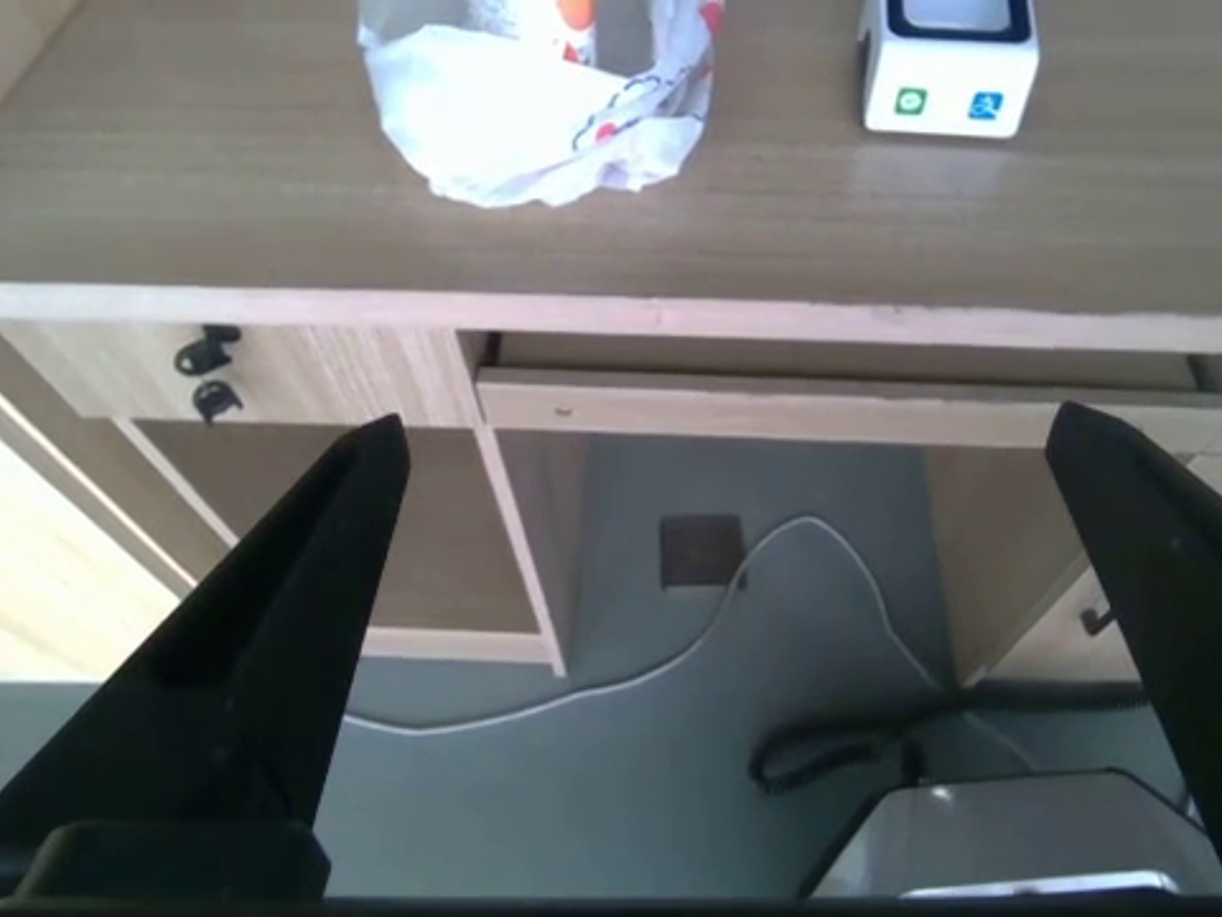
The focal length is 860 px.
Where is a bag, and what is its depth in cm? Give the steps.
Location: (523, 103)
Edge pixels: (375, 104), (709, 104)
Size in the image = 709 - 375 = 334 px
Real size ≈ 19.5 cm
Distance from the camera = focal length · real size / size in the image = 860 · 19.5 / 334 = 50.2 cm
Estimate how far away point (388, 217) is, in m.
0.505
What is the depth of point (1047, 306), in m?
0.459
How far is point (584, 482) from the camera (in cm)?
121.4
